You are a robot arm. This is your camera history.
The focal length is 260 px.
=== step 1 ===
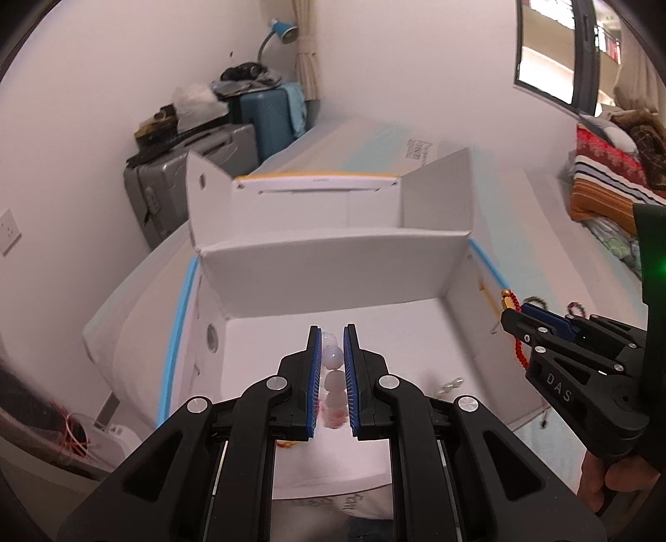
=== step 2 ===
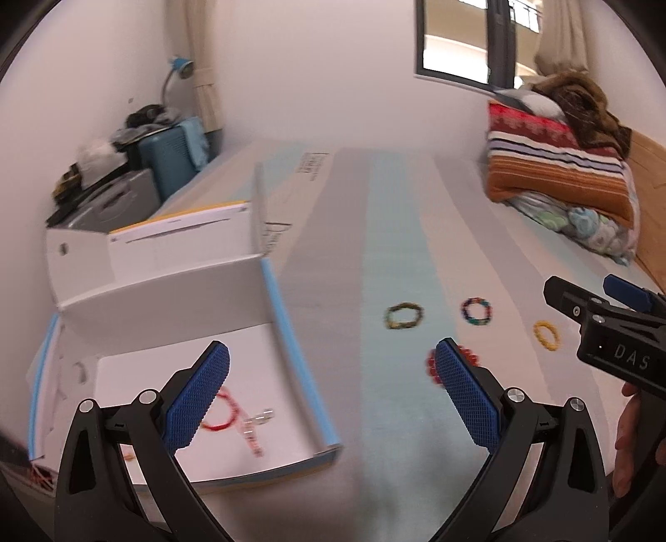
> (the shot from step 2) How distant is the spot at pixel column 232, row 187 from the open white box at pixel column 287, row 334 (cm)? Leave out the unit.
74.8
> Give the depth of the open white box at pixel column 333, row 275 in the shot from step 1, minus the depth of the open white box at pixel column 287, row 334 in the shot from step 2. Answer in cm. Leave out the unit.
8.9
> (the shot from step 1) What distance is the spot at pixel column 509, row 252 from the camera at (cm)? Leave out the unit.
47.5
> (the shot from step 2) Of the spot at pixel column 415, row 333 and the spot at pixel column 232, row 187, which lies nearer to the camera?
spot at pixel column 415, row 333
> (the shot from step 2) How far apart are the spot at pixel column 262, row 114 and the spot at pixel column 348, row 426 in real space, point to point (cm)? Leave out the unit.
129.6
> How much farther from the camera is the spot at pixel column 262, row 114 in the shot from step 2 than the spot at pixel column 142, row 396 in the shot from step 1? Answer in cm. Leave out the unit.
79.9
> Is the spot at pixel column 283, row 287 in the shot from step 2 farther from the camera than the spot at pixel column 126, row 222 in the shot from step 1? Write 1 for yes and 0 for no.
0
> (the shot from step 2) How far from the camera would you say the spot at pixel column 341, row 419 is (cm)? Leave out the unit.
25.8
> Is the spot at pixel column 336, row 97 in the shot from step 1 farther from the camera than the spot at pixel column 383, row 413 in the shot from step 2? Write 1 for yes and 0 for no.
1
